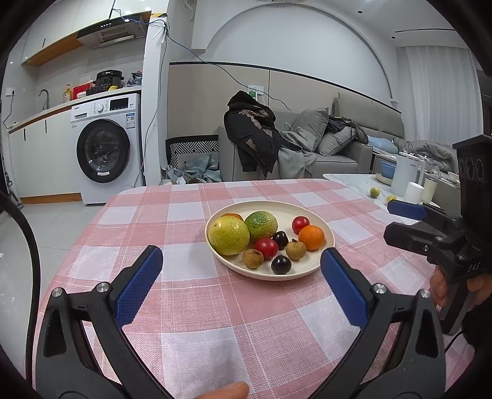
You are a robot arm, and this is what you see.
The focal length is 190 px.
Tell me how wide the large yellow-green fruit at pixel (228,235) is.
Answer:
47 mm wide.
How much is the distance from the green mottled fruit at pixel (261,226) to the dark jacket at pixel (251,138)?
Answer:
I'd say 1037 mm.
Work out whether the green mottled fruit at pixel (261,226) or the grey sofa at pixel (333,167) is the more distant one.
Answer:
I'd go with the grey sofa.
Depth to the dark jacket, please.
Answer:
That's 1197 mm.
